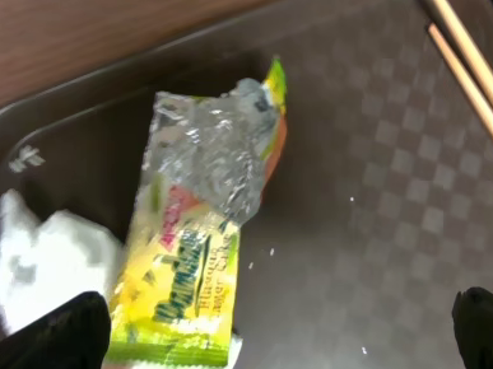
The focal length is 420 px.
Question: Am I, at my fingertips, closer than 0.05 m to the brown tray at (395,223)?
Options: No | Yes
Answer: No

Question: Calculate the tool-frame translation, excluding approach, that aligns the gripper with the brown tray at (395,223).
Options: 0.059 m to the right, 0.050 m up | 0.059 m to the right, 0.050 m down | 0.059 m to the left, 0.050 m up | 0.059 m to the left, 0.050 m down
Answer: 0.059 m to the right, 0.050 m down

